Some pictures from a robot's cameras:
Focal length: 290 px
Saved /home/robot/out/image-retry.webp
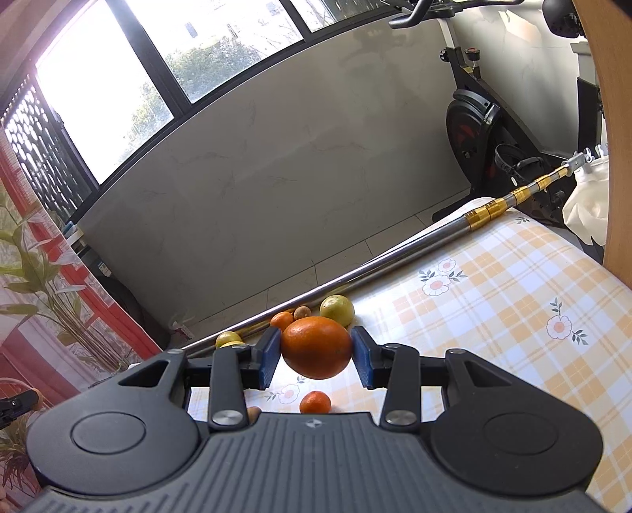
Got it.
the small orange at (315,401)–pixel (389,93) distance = 131.8 cm.
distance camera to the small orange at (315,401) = 28.9 cm.
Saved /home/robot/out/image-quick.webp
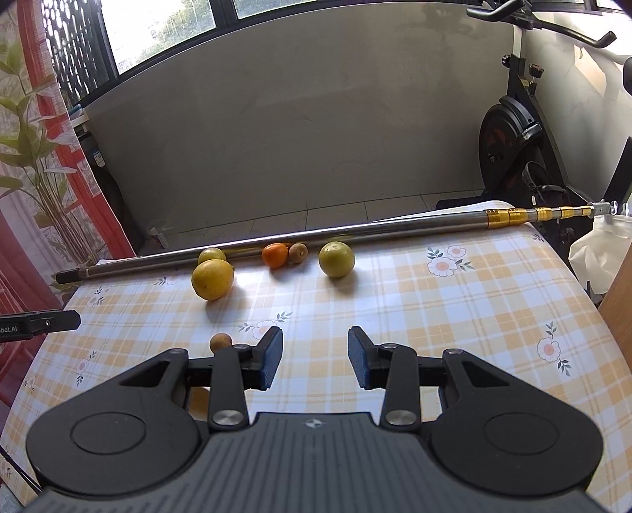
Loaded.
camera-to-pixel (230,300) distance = 40.1 cm.
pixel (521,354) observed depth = 23.7 cm.
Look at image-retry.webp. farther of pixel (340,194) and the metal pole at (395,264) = Pixel (340,194).
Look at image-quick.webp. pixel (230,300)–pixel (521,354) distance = 37.1 cm.
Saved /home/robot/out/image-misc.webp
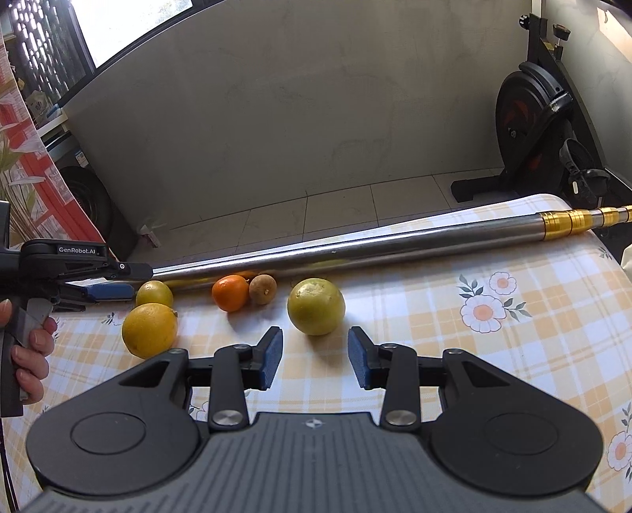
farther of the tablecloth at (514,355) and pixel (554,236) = Pixel (554,236).
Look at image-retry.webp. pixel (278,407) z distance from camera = 34.2 cm.
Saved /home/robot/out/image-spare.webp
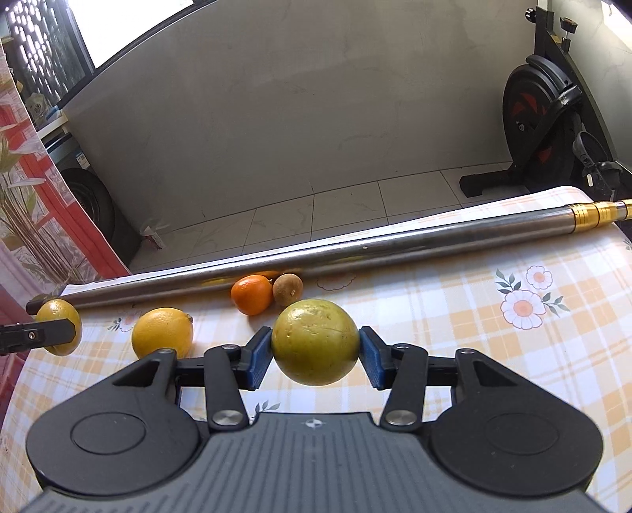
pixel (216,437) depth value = 4.9 cm.
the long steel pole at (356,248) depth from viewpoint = 26.2 cm.
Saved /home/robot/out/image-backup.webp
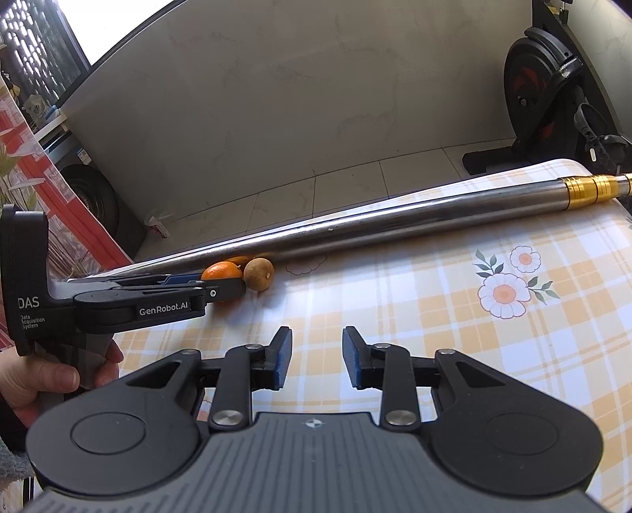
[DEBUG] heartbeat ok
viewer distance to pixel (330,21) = 80.7 cm.
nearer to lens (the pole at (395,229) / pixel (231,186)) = The pole at (395,229).
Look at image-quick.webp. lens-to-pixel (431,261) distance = 37.4 cm.
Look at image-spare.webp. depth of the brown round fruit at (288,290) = 25.4 cm.
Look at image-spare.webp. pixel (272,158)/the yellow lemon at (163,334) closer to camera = The yellow lemon at (163,334).
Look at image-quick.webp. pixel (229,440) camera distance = 4.8 cm.
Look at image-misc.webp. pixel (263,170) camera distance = 130.1 cm.
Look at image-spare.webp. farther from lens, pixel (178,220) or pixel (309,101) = Pixel (178,220).
